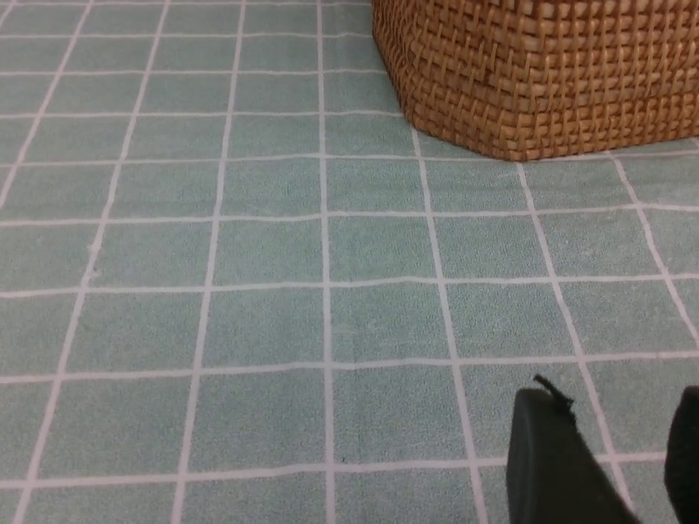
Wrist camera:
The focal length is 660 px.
Going straight from the surface at (x=89, y=390) to the surface at (x=203, y=257) covers 7.3 cm.
Looking through the camera, the surface at (x=697, y=397) is about 10.9 cm away.
From the viewpoint of this photo, the surface at (x=176, y=22) is 42.2 cm away.
The surface at (x=590, y=235) appears at a camera distance of 29.5 cm.
The surface at (x=334, y=286) lies at roughly 27.2 cm from the camera.
